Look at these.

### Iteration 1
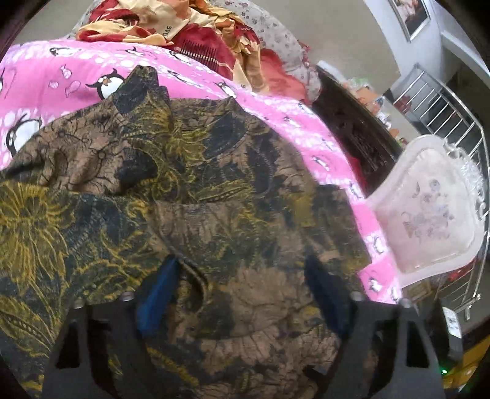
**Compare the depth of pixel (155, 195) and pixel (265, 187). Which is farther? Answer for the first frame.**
pixel (265, 187)

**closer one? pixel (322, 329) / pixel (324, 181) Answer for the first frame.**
pixel (322, 329)


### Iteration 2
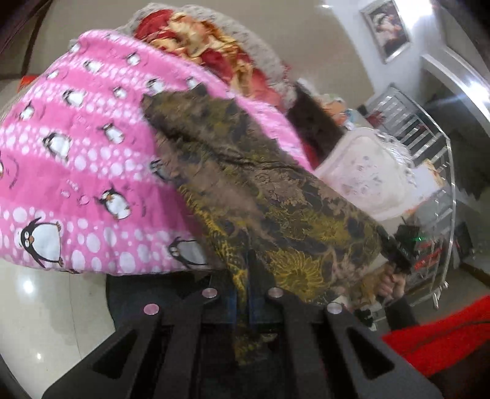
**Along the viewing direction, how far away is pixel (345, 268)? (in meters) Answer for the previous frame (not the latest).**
about 0.22 m

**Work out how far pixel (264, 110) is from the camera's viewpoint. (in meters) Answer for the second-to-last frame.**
about 0.37 m

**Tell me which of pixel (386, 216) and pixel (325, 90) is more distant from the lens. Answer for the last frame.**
pixel (325, 90)

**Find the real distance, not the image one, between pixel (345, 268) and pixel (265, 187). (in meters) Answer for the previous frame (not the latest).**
about 0.16 m

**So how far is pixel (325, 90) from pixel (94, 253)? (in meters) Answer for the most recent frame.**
about 2.20 m

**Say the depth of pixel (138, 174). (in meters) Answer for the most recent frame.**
about 0.25 m

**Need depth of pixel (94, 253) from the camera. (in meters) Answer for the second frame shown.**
about 0.15 m

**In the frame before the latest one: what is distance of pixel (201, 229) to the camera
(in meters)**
about 0.14 m

